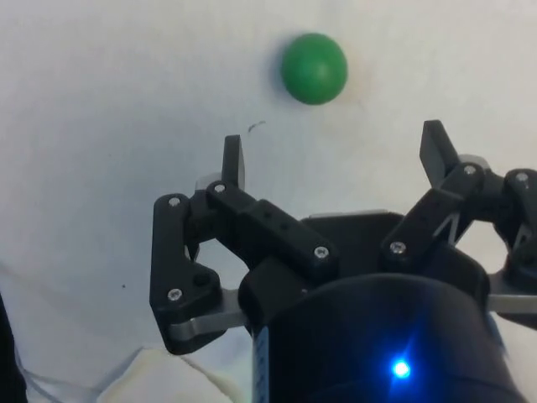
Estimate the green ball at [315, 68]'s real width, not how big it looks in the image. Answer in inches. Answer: about 1.7 inches
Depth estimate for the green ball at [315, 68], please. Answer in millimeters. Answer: about 316 millimeters
